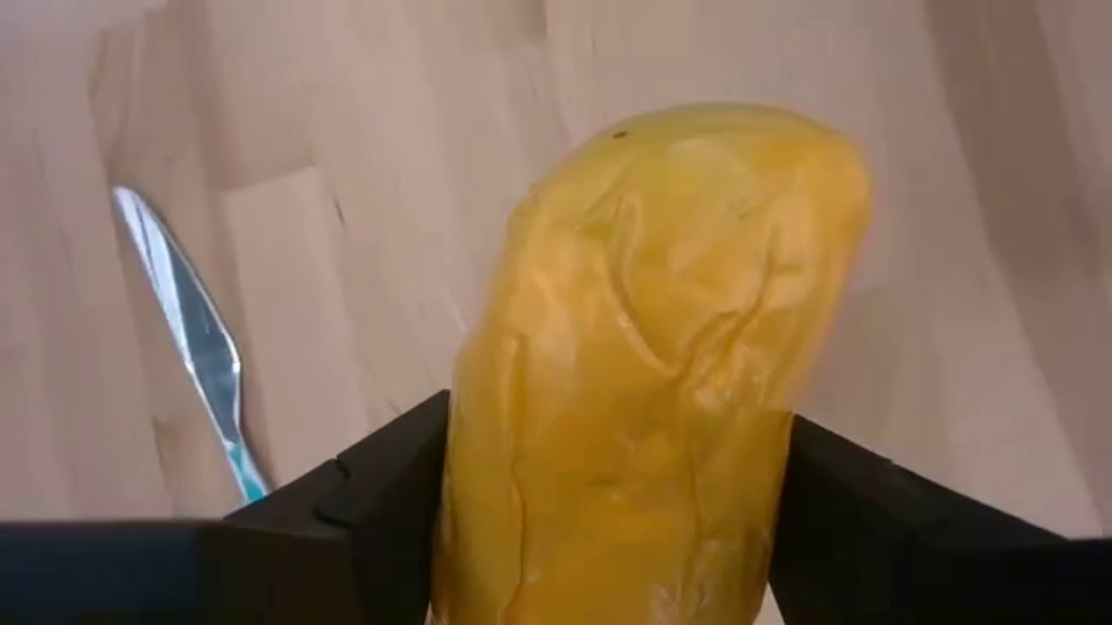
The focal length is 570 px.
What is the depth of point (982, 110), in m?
0.164
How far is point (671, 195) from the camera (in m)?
0.074
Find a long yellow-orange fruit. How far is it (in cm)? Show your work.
Pixel: (685, 235)
Endpoints: (476, 329), (789, 416)
Size in pixels = √((789 - 476)² + (416 - 329)²) = 325 px
Actual size ≈ 4.4 cm
Depth = focal length × actual size / size in pixels = 570 × 4.4 / 325 = 7.7 cm
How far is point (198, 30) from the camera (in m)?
0.215
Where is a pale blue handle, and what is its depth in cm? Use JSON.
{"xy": [249, 478], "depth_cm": 20.8}
